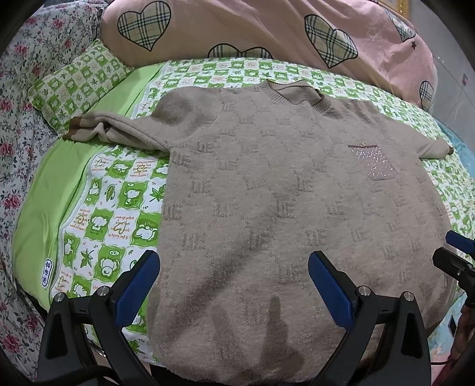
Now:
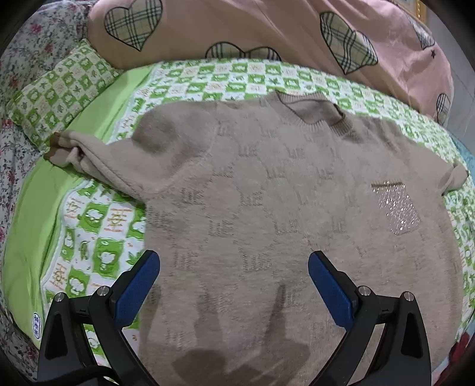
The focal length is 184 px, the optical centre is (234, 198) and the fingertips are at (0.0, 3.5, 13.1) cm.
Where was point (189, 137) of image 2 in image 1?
[201, 110]
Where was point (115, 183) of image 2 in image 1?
[143, 139]
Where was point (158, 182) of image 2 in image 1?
[177, 140]
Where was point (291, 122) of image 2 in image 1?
[280, 102]
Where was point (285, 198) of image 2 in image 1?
[275, 147]
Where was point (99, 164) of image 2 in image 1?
[129, 128]
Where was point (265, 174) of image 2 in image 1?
[260, 134]
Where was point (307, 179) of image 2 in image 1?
[292, 137]
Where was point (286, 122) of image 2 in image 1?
[275, 102]
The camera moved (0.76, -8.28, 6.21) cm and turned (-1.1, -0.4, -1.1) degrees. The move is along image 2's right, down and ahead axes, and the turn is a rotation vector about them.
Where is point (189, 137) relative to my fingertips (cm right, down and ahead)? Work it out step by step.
In image 1: (201, 110)
Lens distortion: too large to triangulate
Depth by eye: about 24.8 cm
Right of the camera: about -6.4 cm
Down from the camera: about -8.8 cm
From the fingertips = (right, down, depth) - fingertips = (-6.4, -8.8, 24.8) - (0.0, 3.5, 13.1) = (-6.4, -12.3, 11.7) cm
Would closing now pinch that exact spot? no
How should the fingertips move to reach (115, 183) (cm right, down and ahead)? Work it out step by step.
In image 1: (143, 139)
Lens distortion: too large to triangulate
Depth by eye: about 19.9 cm
Right of the camera: about -15.3 cm
Down from the camera: about -2.0 cm
From the fingertips = (right, down, depth) - fingertips = (-15.3, -2.0, 19.9) - (0.0, 3.5, 13.1) = (-15.3, -5.5, 6.8) cm
Would closing now pinch that exact spot? no
